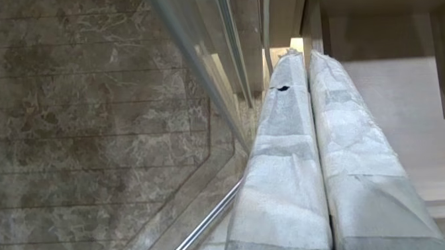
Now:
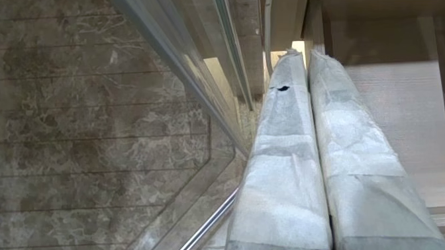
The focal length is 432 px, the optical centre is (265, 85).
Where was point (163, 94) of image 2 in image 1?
[163, 91]
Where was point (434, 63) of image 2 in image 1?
[431, 59]
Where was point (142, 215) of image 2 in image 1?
[142, 211]
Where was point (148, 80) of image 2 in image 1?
[148, 78]
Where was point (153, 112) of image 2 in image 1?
[153, 109]
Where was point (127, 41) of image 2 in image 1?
[127, 40]
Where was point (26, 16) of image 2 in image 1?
[27, 14]
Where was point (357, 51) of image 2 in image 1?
[355, 47]
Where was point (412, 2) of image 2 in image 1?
out of view
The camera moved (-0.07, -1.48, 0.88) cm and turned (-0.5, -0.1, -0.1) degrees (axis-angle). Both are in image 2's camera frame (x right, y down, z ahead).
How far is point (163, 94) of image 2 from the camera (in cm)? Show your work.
Same point in image 1: (163, 91)
Lens distortion: small
Corrected for the turn = (163, 91) rotated by (0.5, 0.1, 0.1) degrees = (164, 87)
Parallax in y = 87 - 94 = -7 px, too small to triangulate
Estimated depth: about 99.5 cm
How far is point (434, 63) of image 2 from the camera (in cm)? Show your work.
Same point in image 1: (431, 59)
Lens distortion: small
Corrected for the turn = (431, 59) rotated by (0.5, 0.1, 0.1) degrees = (432, 55)
Parallax in y = 55 - 63 = -8 px, too small to triangulate
Estimated depth: about 77.9 cm
